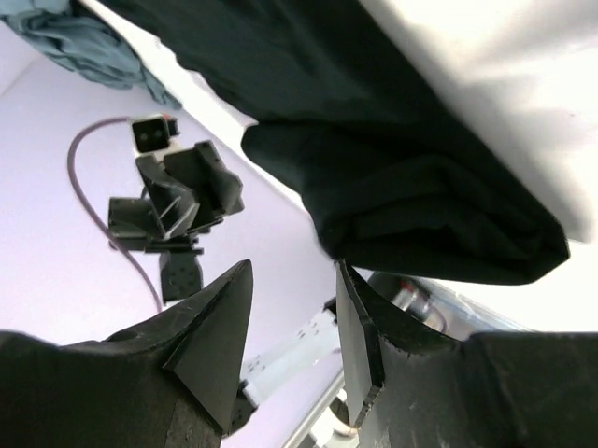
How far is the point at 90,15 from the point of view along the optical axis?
53.1cm

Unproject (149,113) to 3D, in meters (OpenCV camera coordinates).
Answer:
(-0.346, -0.241, 0.806)

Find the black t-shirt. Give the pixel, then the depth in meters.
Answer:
(402, 177), 0.171 meters

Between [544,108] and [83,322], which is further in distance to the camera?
[83,322]

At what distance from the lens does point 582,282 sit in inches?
7.92

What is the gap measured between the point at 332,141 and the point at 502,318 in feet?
1.076

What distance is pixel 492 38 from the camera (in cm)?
10.7

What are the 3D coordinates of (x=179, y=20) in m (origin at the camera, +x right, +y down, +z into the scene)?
(-0.086, -0.138, 0.247)

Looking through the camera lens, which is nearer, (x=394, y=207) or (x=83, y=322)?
(x=394, y=207)

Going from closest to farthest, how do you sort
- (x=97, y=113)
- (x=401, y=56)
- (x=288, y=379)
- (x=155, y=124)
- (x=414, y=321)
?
(x=414, y=321)
(x=401, y=56)
(x=155, y=124)
(x=288, y=379)
(x=97, y=113)

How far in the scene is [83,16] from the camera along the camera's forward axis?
1.743 feet

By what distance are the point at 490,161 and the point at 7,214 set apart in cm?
92.1

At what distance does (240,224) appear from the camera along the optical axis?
905 mm

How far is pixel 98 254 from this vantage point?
2.682 feet

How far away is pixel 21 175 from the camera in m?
0.751

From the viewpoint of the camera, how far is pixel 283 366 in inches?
24.84

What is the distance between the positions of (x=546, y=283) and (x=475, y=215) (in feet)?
0.371

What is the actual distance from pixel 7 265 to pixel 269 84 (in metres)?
0.825
